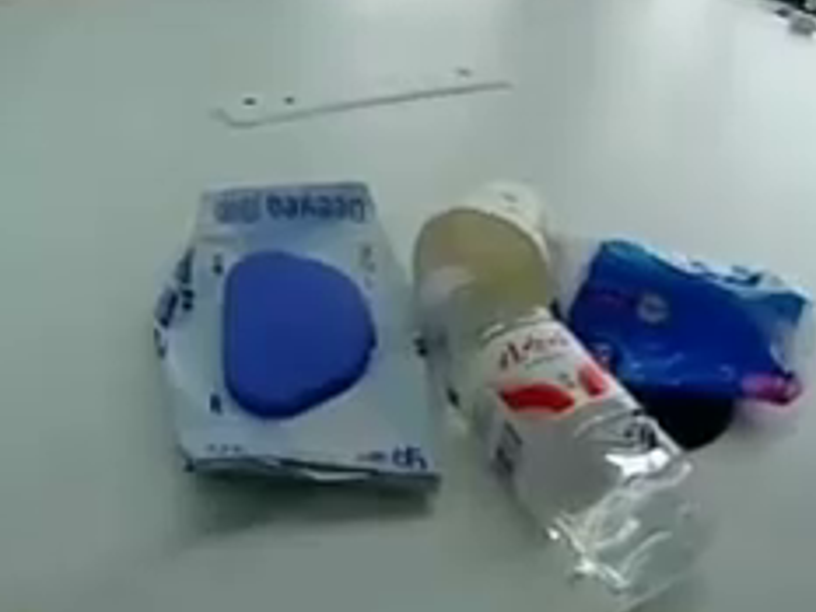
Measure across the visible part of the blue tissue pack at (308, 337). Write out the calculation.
True size ≈ 12.5 cm
Edges: (159, 343), (415, 334)
Size in the image = √((415 - 159)² + (343 - 334)²) = 256 px
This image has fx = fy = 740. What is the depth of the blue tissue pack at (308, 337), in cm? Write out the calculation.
Distance = focal length · true size / size in the image = 740 · 12.5 / 256 = 36.1 cm
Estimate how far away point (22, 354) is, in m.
0.320
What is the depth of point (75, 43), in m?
0.672
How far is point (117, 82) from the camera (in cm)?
59.4
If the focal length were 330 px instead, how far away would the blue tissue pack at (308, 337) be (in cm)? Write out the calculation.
Distance = focal length · true size / size in the image = 330 · 12.5 / 256 = 16.1 cm
